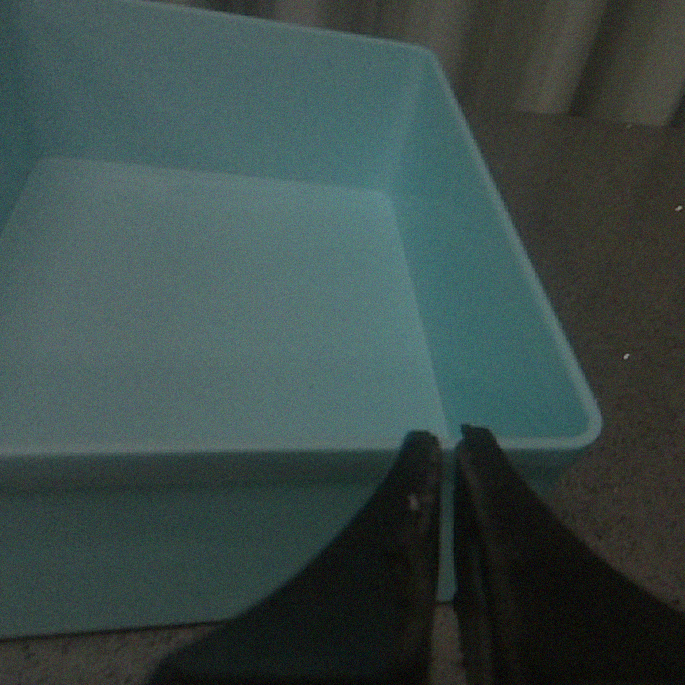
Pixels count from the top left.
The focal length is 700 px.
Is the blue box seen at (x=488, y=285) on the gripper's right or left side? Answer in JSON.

{"answer": "right"}

